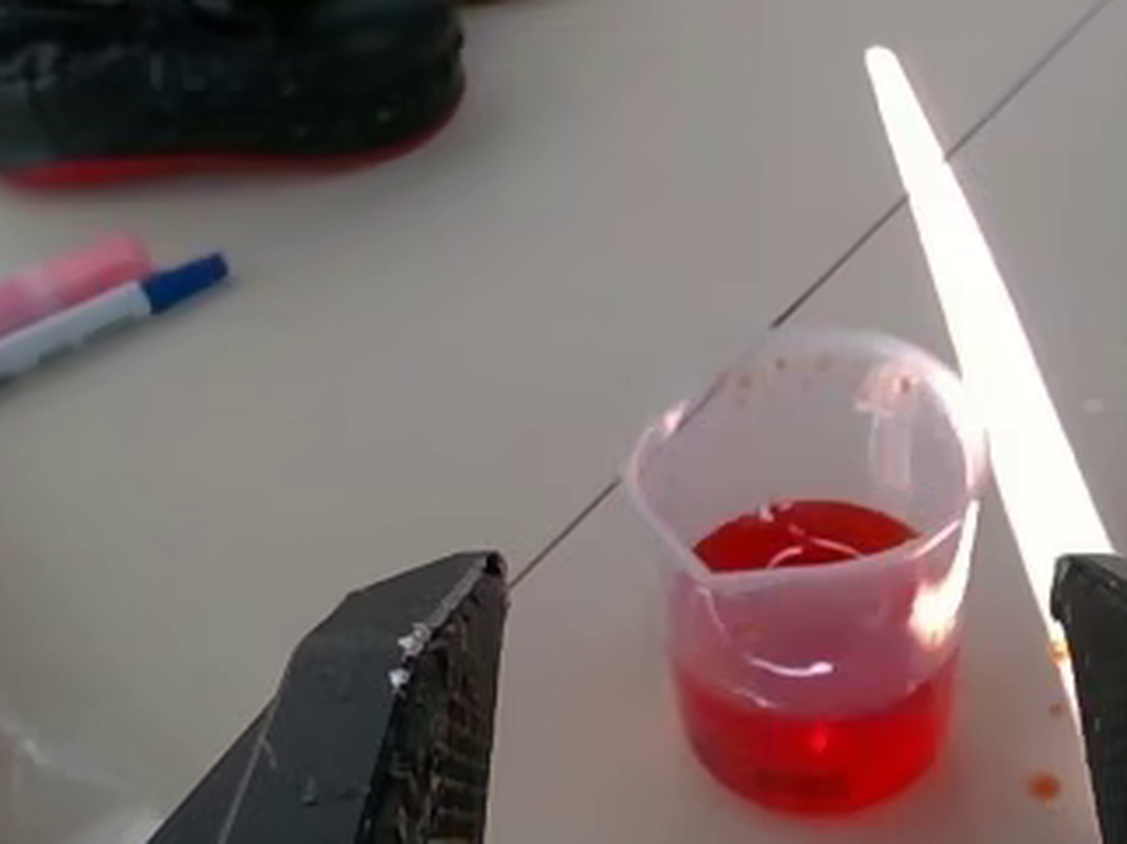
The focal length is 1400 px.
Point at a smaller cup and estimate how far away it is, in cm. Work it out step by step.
Position in the image: (806, 499)
Edge pixels: (773, 335), (884, 795)
Span in pixels = √((884 − 773)² + (795 − 335)²) = 473 px
True span ≈ 10.7 cm
Distance = focal length × true span ÷ span in pixels = 1400 × 10.7 ÷ 473 = 31.7 cm
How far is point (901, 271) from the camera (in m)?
0.47
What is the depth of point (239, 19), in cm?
50.2
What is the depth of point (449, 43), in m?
0.56
